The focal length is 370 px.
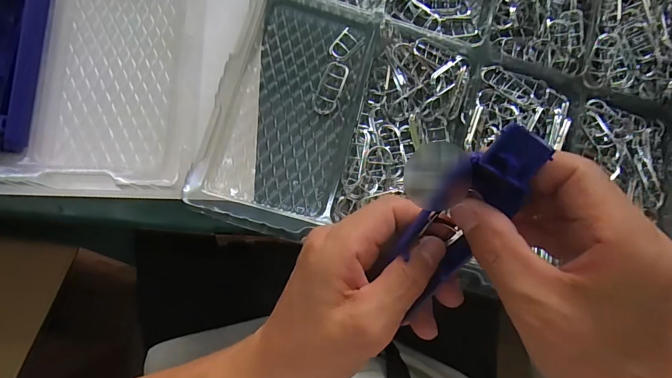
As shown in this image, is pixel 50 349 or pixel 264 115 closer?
pixel 264 115

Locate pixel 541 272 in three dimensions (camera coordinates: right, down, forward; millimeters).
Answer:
(92, 38, 168)

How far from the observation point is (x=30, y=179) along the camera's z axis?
0.950ft

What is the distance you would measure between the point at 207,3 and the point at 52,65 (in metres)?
0.145

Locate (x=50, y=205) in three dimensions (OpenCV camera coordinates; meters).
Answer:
(-0.238, 0.014, 0.312)

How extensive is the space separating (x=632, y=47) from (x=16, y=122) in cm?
56.0

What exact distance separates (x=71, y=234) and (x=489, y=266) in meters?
0.584

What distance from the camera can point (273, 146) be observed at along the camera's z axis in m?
0.341

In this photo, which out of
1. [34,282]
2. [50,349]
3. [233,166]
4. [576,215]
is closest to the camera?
[576,215]

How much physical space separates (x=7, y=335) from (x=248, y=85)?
47.2cm

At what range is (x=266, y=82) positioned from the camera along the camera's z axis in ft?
1.142

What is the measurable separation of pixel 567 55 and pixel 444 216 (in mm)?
281

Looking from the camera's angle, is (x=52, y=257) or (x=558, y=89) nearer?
(x=558, y=89)

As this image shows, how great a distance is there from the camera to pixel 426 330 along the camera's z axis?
0.751 feet

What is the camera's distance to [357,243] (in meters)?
0.204

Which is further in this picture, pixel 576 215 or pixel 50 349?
pixel 50 349

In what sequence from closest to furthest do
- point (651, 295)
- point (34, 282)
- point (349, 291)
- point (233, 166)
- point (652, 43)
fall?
1. point (651, 295)
2. point (349, 291)
3. point (233, 166)
4. point (652, 43)
5. point (34, 282)

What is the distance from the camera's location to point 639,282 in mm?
148

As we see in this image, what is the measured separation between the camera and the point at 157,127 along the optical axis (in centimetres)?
33.1

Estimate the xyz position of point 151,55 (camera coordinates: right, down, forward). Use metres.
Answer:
(-0.169, -0.122, 0.342)

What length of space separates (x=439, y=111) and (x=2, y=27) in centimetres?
38.4

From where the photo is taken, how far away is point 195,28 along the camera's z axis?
34.9cm

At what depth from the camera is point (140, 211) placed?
328 millimetres
